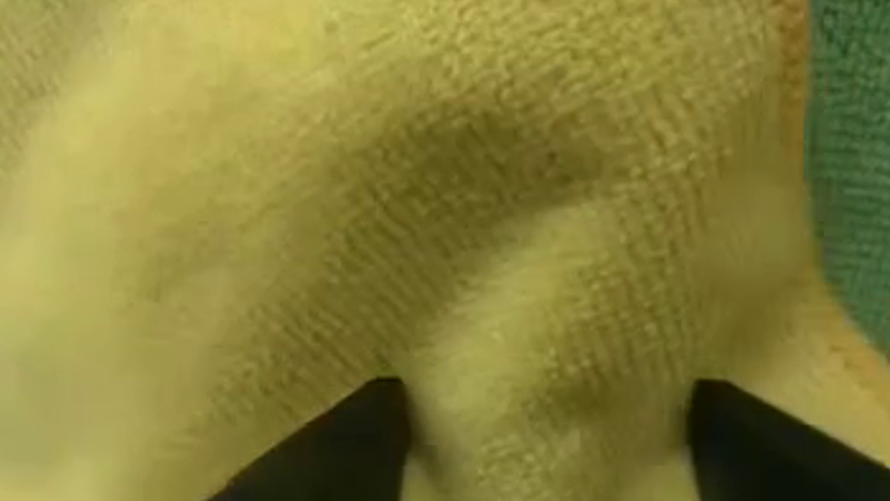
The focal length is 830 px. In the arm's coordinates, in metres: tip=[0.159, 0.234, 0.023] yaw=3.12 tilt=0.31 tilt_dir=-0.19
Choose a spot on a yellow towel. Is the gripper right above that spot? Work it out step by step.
Yellow towel: pixel (555, 451)
Where the gripper would land: (559, 422)
Error right in the image ≈ 0.001 m
Error up in the image ≈ 0.000 m
Image right, in the arm's axes = (cos(yaw), sin(yaw)) = (cos(3.12), sin(3.12)) = (-1.000, 0.022)
Image up, in the arm's axes = (-sin(yaw), cos(yaw)) = (-0.022, -1.000)
Move = error right × image right + error up × image up = 0.001 × (-1.000, 0.022) + 0.000 × (-0.022, -1.000) = (-0.001, 0.000) m
Target = tip + move = (0.159, 0.234) + (-0.001, 0.000) = (0.158, 0.234) m
Length of the move = √((-0.001)² + 0.000²) = 0.001 m
Lined up (within 0.02 m)? 0.001 < 0.02, so yes
